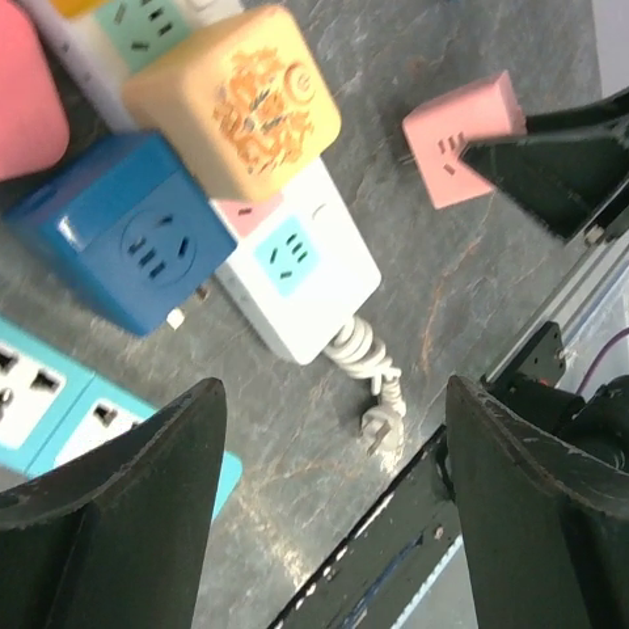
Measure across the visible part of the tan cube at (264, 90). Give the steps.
Physical span ≈ 6.3 cm
Edge pixels: (179, 153), (312, 56)
Span in the image = sqrt((312 - 179)^2 + (153 - 56)^2) = 165 px
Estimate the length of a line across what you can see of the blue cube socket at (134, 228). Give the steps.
Physical span ≈ 6.1 cm
Edge pixels: (67, 281), (194, 182)
Span in the image = sqrt((194 - 67)^2 + (281 - 182)^2) = 161 px
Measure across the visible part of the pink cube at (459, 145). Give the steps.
Physical span ≈ 6.8 cm
Edge pixels: (415, 162), (524, 121)
Span in the image = sqrt((524 - 415)^2 + (162 - 121)^2) = 116 px
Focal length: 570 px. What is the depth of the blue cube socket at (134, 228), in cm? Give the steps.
Distance = focal length * physical span / span in the image = 570 * 6.1 / 161 = 21.6 cm
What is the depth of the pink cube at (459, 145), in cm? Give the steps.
Distance = focal length * physical span / span in the image = 570 * 6.8 / 116 = 33.4 cm
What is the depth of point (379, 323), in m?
0.403
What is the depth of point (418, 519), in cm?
47.7
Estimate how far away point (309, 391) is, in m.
0.369
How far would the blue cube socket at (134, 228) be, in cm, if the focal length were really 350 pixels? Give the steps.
Distance = focal length * physical span / span in the image = 350 * 6.1 / 161 = 13.3 cm
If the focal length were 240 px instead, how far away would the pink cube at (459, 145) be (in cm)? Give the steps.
Distance = focal length * physical span / span in the image = 240 * 6.8 / 116 = 14.1 cm
